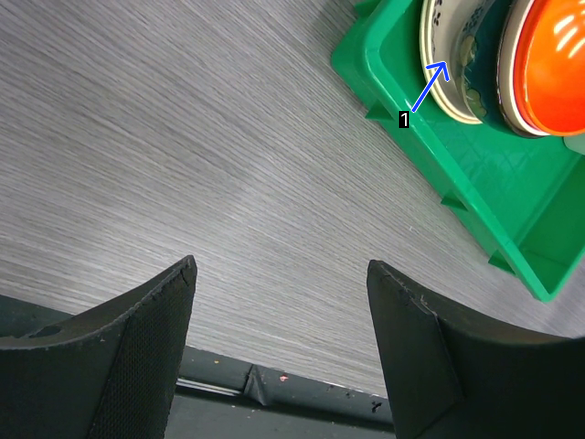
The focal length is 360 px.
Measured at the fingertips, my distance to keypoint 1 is 22.0 cm.
